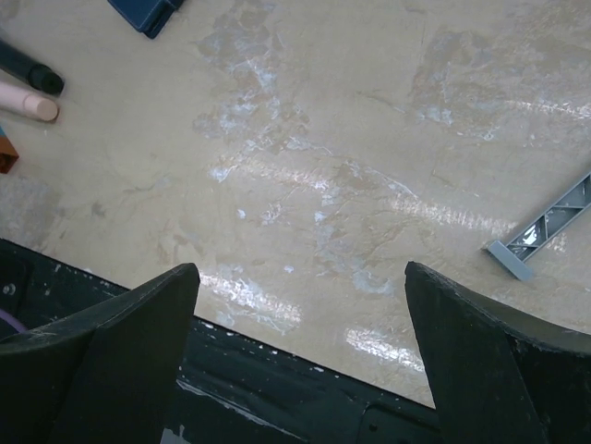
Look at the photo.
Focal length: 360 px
Determine whether the spot at (312, 85) or the spot at (14, 266) is closer to the camera. the spot at (312, 85)
please estimate depth for the spot at (199, 50)
Measure in millimeters. approx. 372 mm
Please estimate how far the spot at (241, 122) lies from the spot at (14, 266). Measure in millimeters. approx. 337 mm
I need the actual distance from the spot at (222, 308) to the spot at (199, 50), not the on-screen one. Measure in millimeters. approx. 262 mm
How far apart, point to point, are the spot at (189, 238) and the spot at (48, 128)? Measure in millimeters. approx. 251 mm
